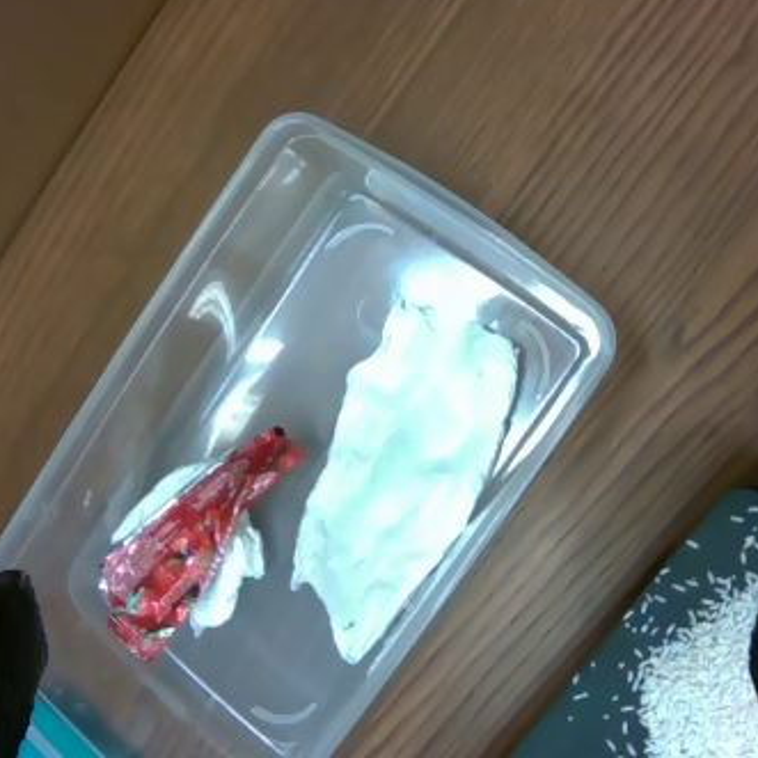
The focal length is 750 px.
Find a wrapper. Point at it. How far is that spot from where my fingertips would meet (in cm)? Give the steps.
Where the fingertips would meet: at (392, 615), depth ≈ 9.5 cm
Wrapper: at (198, 539), depth ≈ 40.2 cm
Forward = object depth − fingertip depth = 40.2 − 9.5 = 30.7 cm
Right of the fingertips ≈ -10.6 cm
Down from the fingertips ≈ 7.2 cm
Total distance = √(forward² + right² + down²) = √(30.7² + (-10.6)² + 7.2²) = 33.3 cm
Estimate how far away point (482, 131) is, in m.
0.417
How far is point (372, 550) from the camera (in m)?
0.400
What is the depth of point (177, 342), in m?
0.399
